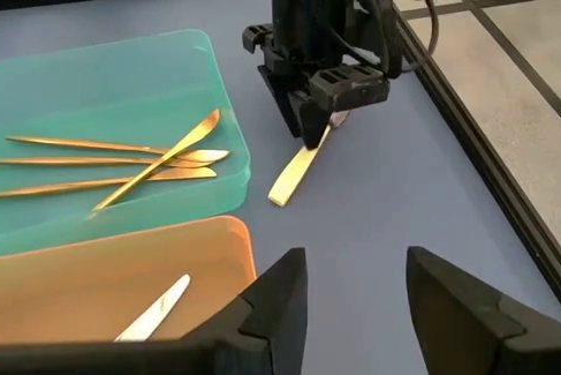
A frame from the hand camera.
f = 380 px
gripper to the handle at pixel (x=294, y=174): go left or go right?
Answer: left
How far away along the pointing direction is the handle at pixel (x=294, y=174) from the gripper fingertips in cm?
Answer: 26.9
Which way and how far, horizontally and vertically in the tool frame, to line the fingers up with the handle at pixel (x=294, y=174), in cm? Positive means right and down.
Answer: -3.4, 4.5
